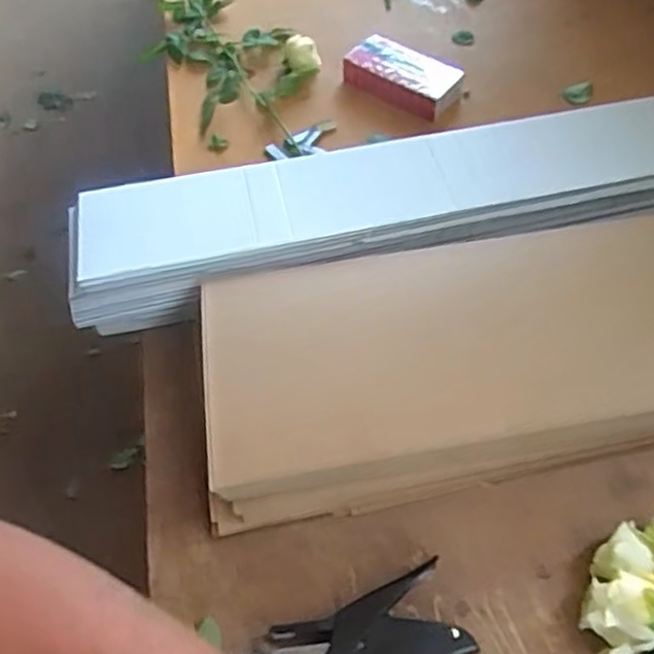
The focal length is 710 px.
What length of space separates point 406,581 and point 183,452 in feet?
0.767

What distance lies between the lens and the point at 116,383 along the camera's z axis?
60.72 inches

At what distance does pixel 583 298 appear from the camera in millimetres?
646

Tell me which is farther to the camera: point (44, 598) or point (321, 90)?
point (321, 90)

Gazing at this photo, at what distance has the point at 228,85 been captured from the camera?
3.065ft

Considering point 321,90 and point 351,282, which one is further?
point 321,90

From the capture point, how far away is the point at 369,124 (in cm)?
91.2

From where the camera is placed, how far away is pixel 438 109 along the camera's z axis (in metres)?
0.894

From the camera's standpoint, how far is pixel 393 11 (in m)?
1.067

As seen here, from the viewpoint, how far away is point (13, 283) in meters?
1.734

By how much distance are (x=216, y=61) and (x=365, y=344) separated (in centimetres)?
53.4

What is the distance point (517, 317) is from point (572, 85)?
452 millimetres

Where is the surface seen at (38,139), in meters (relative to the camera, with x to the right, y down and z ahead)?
(-0.779, -0.513, 1.961)

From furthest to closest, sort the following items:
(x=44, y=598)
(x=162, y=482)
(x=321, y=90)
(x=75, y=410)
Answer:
(x=75, y=410), (x=321, y=90), (x=162, y=482), (x=44, y=598)

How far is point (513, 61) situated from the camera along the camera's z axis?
0.973 metres

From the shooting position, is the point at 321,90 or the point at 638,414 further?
the point at 321,90

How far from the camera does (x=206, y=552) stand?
623mm

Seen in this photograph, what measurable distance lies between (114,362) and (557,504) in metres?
1.152

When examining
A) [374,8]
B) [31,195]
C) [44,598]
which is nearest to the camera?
[44,598]

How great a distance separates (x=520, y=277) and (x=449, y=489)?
0.685 feet

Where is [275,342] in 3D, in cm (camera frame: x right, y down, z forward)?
(-4.8, 1.3, 68.9)

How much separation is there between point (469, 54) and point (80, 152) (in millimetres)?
1275

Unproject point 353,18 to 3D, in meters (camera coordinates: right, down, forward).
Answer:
(0.041, -0.473, 1.048)
